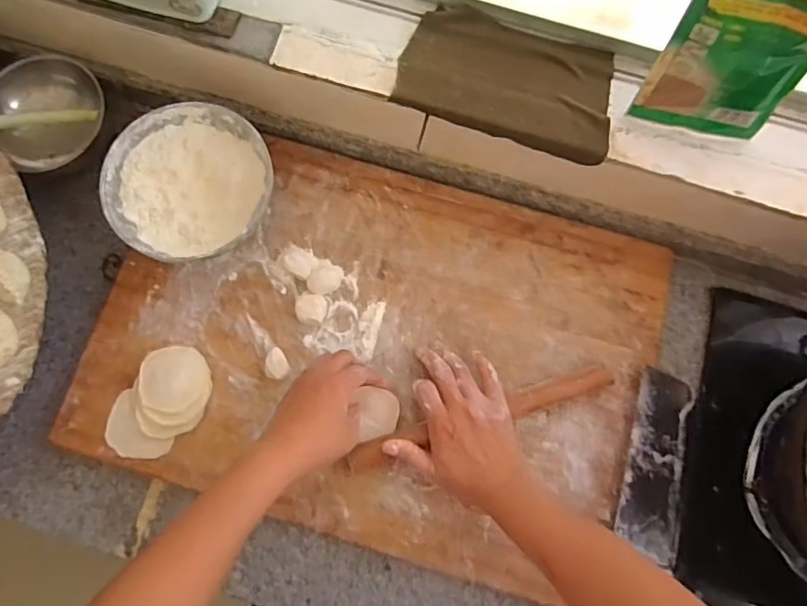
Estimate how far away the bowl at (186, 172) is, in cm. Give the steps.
Opposite edges: (98, 182), (273, 182)
Real span ≈ 18.9 cm
Span in the image = 273 - 98 = 175 px
Focal length ≈ 560 px
Depth = focal length · real span / span in the image = 560 · 18.9 / 175 = 60.5 cm
